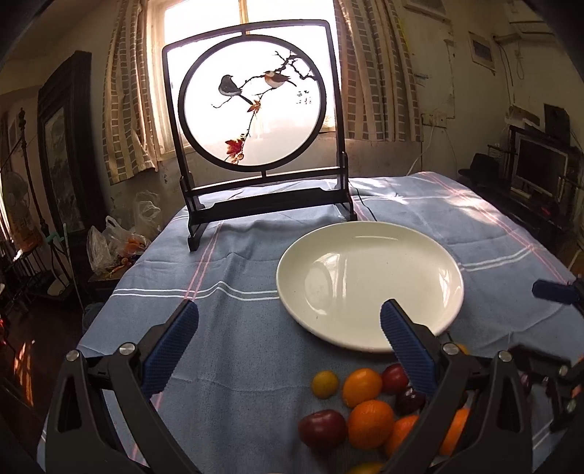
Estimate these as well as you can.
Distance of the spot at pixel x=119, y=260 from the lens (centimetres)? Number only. 90.7
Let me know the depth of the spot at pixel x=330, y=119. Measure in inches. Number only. 39.3
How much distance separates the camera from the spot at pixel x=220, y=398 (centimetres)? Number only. 16.9
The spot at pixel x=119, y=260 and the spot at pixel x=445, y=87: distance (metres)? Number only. 2.055
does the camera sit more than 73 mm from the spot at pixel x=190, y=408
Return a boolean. true
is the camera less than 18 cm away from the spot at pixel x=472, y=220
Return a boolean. false
